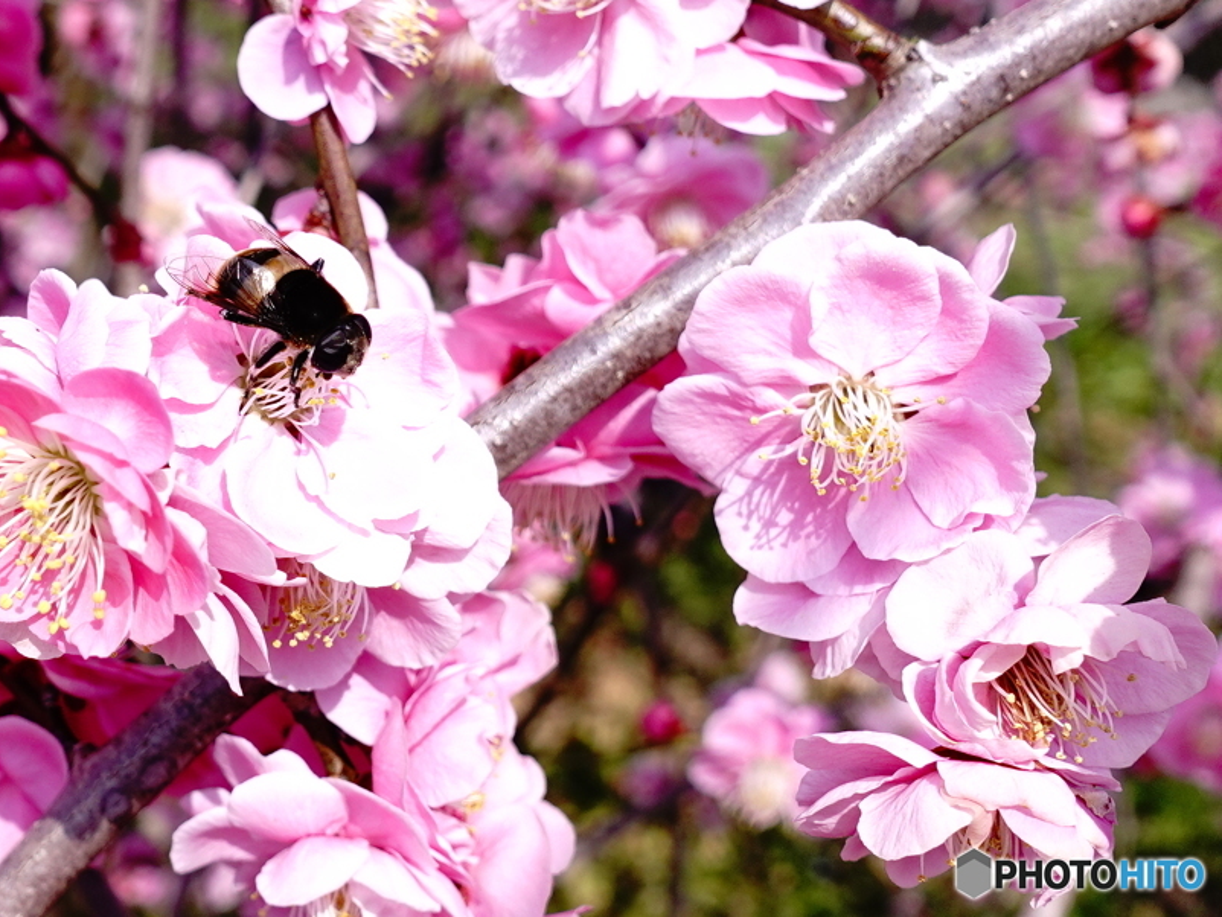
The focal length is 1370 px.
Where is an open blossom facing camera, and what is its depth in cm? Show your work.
Pixel: (854, 404)
Edges: (654, 413), (1038, 392)
Apparent span = √((1038 − 654)² + (413 − 392)²) = 385 px
Physical span ≈ 2.7 cm
Depth = focal length × physical span / apparent span = 1370 × 2.7 / 385 = 9.6 cm
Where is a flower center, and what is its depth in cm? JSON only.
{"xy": [25, 523], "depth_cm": 9.0}
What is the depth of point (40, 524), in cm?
8.7
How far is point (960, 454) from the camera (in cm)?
9.5
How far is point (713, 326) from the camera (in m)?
0.095
